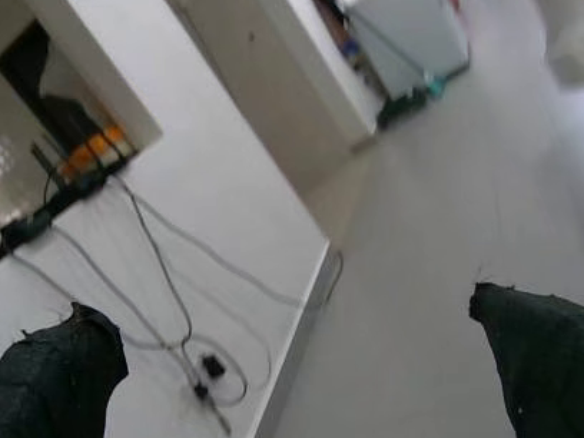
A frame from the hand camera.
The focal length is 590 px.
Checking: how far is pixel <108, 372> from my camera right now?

Its depth is about 92 millimeters.

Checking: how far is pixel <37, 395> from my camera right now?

Its depth is about 72 millimeters.

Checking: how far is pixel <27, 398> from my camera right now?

Its depth is about 70 millimeters.

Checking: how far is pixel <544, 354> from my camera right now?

Its depth is about 83 millimeters.

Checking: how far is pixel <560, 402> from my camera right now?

Its depth is about 79 millimeters.

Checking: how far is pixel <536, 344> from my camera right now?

Its depth is about 85 millimeters.

